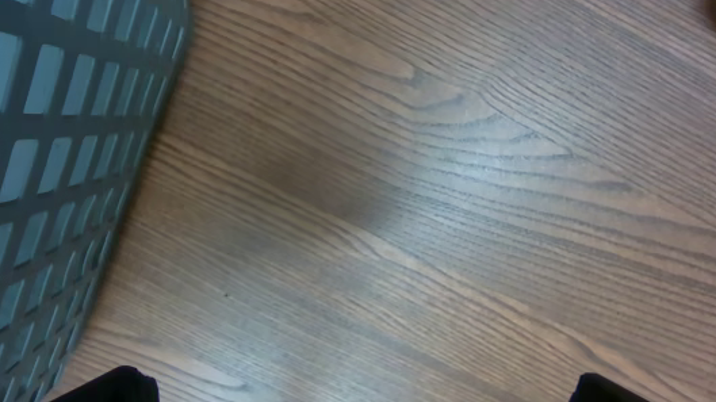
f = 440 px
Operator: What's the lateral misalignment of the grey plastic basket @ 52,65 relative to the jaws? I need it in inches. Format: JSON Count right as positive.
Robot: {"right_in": -4.5}
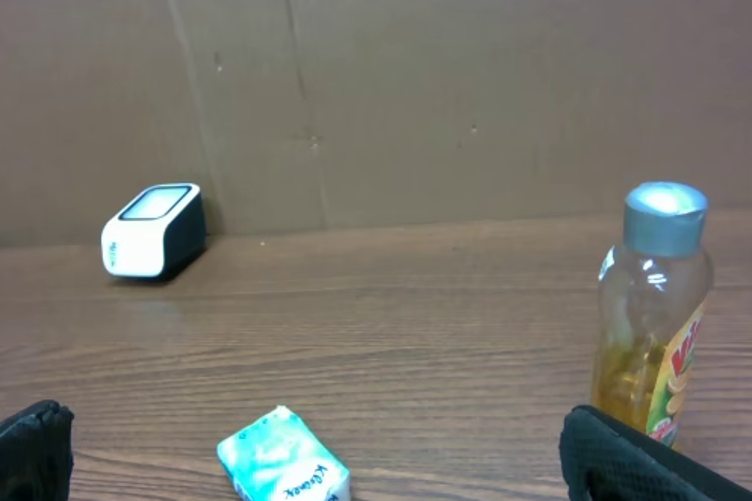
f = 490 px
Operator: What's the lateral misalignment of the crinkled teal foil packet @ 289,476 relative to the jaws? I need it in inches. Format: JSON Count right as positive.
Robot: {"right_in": -0.8}
